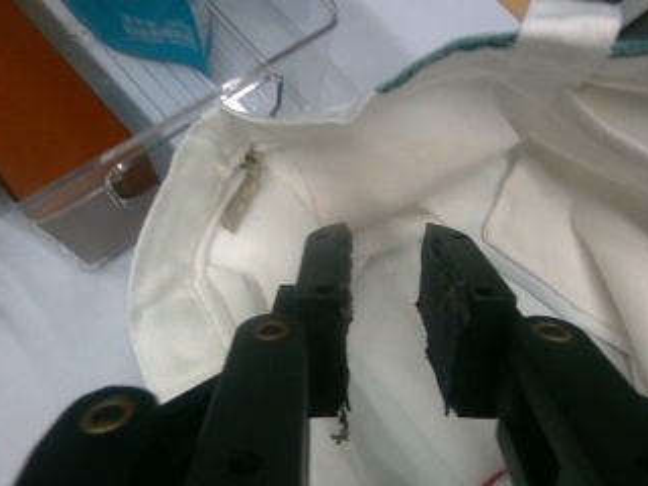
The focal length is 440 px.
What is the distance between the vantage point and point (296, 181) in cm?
18.7

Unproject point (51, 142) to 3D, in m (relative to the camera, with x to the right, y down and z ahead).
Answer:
(-0.104, -0.038, 0.171)

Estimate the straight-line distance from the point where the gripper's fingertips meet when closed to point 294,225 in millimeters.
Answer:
77

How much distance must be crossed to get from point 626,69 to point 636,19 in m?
1.534

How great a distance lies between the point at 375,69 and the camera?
282 mm

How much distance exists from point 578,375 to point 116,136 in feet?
0.576

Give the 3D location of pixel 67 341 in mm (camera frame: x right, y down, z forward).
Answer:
(-117, 45, 205)

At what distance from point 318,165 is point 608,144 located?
10.8cm

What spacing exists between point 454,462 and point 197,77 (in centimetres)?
25.0

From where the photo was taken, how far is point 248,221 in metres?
0.187

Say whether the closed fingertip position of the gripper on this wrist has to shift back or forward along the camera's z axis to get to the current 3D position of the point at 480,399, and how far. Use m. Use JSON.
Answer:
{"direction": "back", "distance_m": 0.031}

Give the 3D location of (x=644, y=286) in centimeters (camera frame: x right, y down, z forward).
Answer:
(15.0, 2.0, 19.8)

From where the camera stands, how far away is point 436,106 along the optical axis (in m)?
0.174

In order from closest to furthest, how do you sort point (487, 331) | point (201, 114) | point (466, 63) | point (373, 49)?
point (487, 331)
point (466, 63)
point (201, 114)
point (373, 49)

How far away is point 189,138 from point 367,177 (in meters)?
0.073

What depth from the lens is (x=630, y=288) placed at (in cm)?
20.2

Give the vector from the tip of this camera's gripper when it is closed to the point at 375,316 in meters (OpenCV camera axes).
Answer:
(0.013, 0.029, 0.113)

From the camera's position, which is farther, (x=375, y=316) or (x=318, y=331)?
(x=375, y=316)

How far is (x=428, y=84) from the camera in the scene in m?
0.153

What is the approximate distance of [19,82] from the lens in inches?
7.01

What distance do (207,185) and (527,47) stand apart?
0.399 ft

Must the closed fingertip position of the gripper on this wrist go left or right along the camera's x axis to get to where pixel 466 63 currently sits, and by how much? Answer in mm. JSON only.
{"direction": "right", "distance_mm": 33}

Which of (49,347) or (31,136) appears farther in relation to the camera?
(49,347)

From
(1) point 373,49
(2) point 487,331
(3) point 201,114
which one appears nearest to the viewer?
(2) point 487,331

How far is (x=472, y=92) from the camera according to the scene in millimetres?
170

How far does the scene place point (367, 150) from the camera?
187 mm

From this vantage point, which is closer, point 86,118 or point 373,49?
point 86,118
